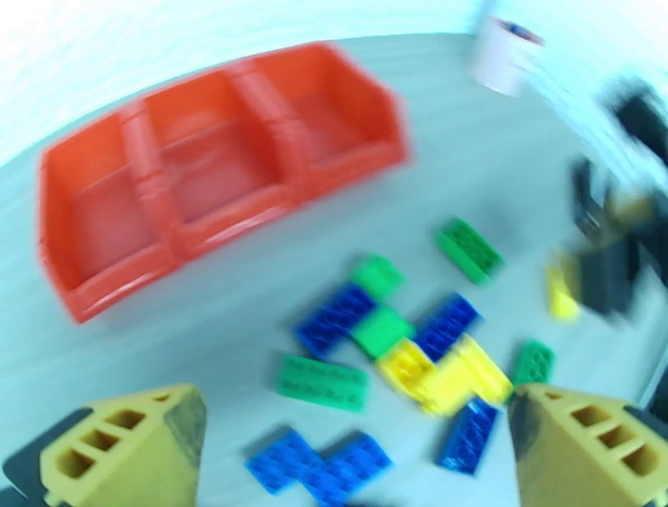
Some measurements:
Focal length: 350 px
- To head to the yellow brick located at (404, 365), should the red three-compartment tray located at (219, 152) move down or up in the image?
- down
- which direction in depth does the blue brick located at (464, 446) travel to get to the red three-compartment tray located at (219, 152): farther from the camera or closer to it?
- farther
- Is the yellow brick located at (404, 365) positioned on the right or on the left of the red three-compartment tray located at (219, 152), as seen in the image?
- right
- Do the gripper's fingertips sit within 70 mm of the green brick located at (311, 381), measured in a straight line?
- no
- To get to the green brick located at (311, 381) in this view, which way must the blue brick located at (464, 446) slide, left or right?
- left
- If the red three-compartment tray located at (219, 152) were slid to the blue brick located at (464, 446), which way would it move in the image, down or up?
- down
